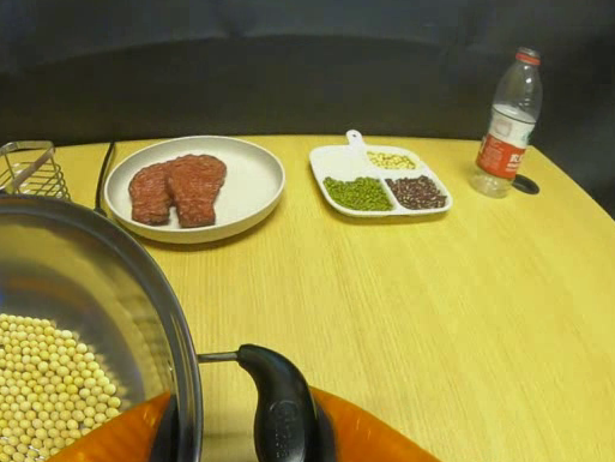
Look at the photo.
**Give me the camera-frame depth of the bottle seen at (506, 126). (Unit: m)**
around 0.433 m

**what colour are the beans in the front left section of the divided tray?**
dark green

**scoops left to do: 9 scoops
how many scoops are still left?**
There are 9 scoops left to do.

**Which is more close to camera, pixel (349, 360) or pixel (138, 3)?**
pixel (349, 360)

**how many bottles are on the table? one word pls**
One

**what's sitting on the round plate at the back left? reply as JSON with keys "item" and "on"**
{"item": "two brown steak-like pieces", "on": "round white plate"}

